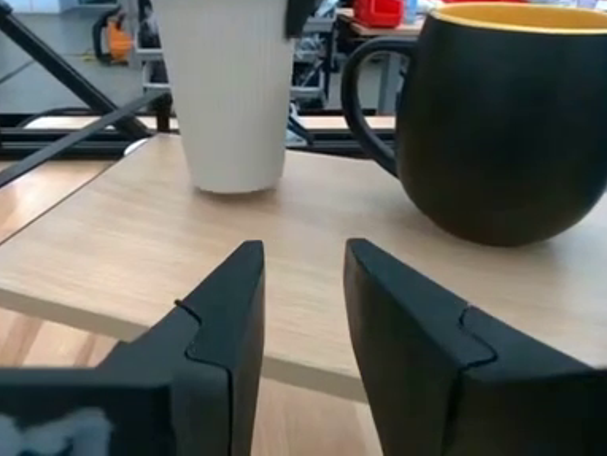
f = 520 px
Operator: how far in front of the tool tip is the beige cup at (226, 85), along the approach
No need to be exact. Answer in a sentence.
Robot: The along-axis distance from the fingertips to the beige cup at (226, 85) works out to 0.16 meters.
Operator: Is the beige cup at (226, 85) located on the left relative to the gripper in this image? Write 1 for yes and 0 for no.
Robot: 1
